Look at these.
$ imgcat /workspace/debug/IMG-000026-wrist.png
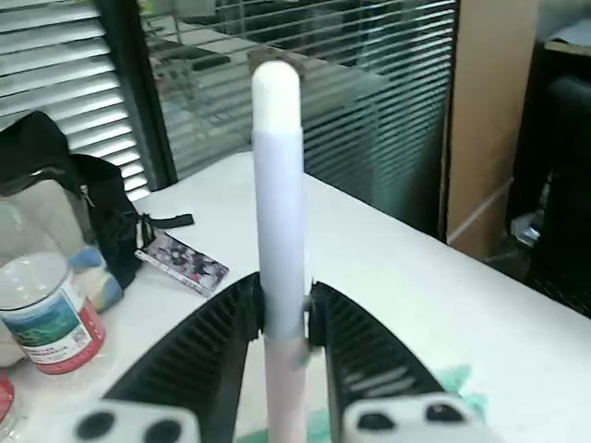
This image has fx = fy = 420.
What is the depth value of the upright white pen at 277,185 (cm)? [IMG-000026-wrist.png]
12.3
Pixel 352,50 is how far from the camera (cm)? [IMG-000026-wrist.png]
84.9
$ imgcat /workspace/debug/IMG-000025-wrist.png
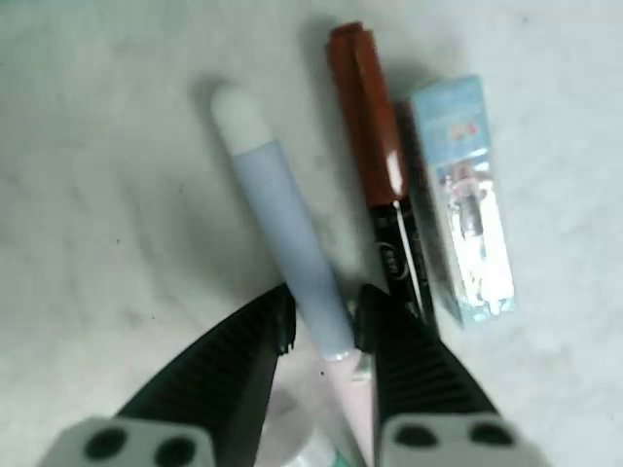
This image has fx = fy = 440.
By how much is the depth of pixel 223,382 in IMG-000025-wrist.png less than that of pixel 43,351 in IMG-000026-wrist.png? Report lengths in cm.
24.7
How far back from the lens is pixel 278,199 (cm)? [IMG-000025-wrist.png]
12.1
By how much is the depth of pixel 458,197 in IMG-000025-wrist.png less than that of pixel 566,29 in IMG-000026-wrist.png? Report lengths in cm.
117.7
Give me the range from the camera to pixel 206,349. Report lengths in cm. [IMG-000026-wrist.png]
9.9
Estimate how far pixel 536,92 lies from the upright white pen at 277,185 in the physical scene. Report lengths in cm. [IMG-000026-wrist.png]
138.3
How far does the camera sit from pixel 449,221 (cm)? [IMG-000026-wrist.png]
113.6
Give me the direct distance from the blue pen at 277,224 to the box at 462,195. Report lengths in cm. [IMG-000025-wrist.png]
5.1
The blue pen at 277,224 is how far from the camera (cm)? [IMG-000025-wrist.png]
12.2
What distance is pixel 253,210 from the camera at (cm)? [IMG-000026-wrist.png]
60.4
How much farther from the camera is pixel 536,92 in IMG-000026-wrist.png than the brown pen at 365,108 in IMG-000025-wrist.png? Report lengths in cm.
114.0
